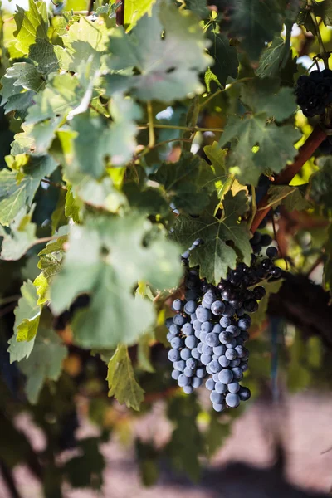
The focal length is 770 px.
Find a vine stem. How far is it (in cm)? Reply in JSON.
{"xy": [290, 172], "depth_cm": 88.6}
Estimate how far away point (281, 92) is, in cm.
75.0
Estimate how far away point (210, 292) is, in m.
0.819
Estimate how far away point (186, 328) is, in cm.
85.7
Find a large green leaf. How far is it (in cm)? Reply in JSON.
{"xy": [114, 279], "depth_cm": 62.6}
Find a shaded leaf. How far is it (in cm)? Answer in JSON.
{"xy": [124, 379], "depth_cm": 92.9}
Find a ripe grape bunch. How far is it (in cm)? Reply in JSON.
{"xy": [217, 327], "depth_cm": 82.1}
